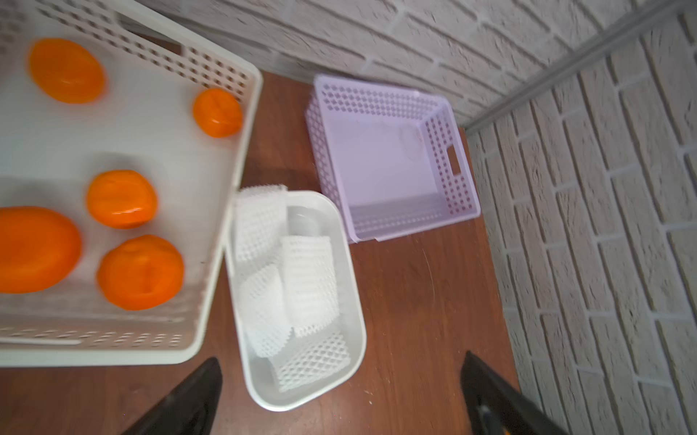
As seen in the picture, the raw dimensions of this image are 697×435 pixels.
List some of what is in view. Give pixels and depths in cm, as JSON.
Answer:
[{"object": "empty purple basket", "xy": [377, 98], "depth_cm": 46.5}, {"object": "tub", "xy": [358, 319], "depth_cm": 34.8}]

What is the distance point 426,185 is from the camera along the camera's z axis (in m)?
0.562

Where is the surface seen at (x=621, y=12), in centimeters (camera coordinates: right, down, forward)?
(50.5, -36.2, 44.6)

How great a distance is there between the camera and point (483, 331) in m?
0.566

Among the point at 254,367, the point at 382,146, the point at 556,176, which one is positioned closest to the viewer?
the point at 254,367

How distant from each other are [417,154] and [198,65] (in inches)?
17.39

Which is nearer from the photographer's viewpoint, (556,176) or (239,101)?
(239,101)

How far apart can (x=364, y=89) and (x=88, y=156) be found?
396 millimetres

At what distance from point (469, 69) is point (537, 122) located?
0.220 metres

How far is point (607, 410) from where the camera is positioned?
1.662ft

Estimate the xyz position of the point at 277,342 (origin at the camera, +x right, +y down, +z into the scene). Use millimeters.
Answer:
(-82, 139, 308)

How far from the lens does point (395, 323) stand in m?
0.452

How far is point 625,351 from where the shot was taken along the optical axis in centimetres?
48.1

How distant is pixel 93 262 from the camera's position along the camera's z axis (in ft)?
0.892

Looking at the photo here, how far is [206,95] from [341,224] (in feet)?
0.787

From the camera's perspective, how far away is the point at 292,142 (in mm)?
420

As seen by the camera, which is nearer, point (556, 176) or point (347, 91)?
point (347, 91)

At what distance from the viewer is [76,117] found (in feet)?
0.947
